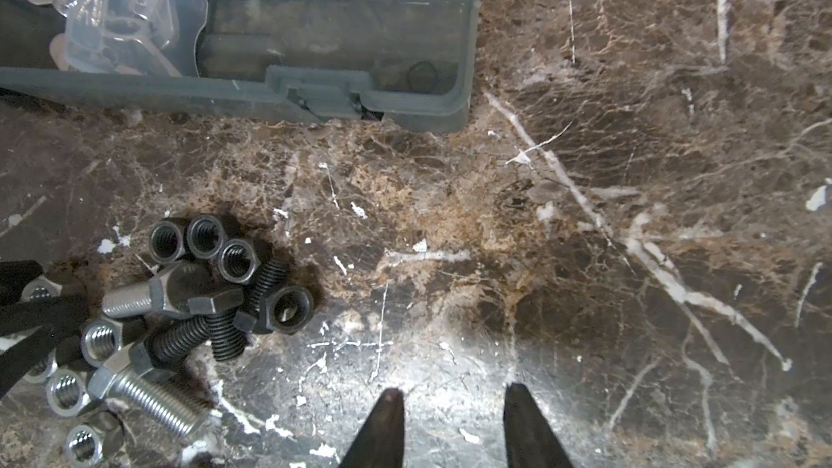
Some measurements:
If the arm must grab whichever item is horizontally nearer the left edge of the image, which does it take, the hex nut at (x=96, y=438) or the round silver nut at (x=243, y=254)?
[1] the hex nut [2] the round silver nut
1
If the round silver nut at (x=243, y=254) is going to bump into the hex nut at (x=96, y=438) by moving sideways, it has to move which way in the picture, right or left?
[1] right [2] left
2
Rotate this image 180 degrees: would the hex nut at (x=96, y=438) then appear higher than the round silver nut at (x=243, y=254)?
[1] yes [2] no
1
